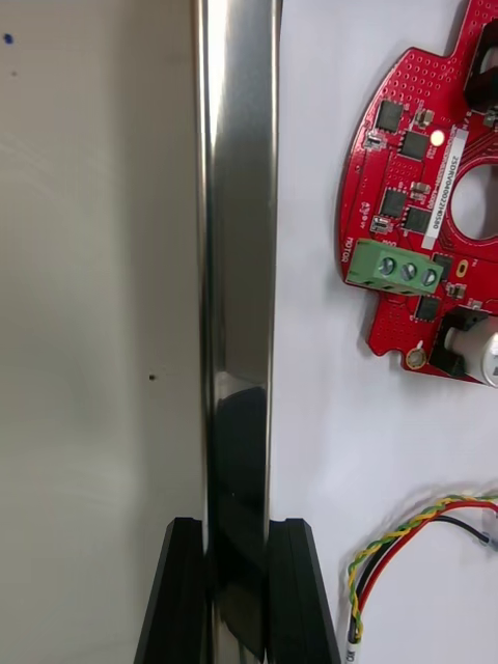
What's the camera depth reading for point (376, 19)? 101 millimetres.
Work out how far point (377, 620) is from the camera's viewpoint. The depth is 165 millimetres.
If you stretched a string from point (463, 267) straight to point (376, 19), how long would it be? About 72 millimetres apart.
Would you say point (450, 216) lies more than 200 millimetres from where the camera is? Nope
